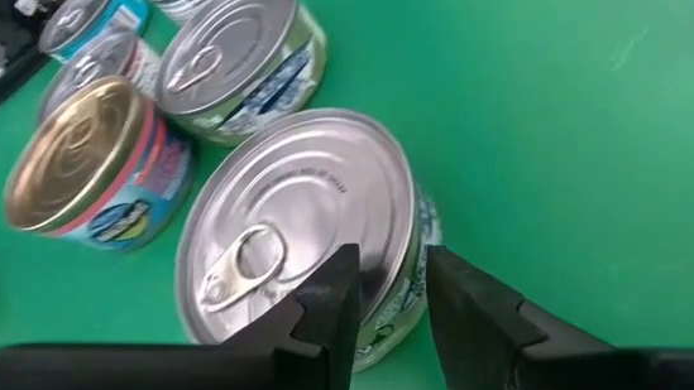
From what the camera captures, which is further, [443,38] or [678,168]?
[443,38]

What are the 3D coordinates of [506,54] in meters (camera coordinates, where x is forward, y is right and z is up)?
(0.151, 0.060, 0.053)

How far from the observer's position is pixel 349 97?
183 mm

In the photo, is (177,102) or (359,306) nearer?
(359,306)

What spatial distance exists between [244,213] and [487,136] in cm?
8.6

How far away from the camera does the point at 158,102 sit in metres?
0.201

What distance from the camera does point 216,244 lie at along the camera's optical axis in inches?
5.13

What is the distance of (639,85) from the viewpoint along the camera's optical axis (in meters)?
0.122

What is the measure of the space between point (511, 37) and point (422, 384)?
128 millimetres

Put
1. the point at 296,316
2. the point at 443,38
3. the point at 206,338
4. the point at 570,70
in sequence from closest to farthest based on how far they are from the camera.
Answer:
the point at 296,316 < the point at 206,338 < the point at 570,70 < the point at 443,38

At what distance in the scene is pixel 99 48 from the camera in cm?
27.6

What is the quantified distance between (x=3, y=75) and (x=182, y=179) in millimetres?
359

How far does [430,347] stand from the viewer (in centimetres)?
11.9

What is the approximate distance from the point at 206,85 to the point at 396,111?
89 mm

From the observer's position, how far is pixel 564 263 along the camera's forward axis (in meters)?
0.112

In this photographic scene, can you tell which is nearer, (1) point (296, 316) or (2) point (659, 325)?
(1) point (296, 316)

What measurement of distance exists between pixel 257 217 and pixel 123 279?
0.116 meters

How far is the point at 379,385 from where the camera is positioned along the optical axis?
0.121 metres

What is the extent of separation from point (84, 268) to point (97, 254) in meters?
0.011

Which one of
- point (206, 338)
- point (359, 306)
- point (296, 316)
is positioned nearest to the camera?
point (296, 316)

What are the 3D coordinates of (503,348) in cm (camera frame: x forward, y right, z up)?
(6.4, 2.5, -2.4)

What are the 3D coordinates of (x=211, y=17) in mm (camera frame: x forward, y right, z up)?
(213, -70, 93)

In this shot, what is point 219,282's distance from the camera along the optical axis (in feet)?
0.393
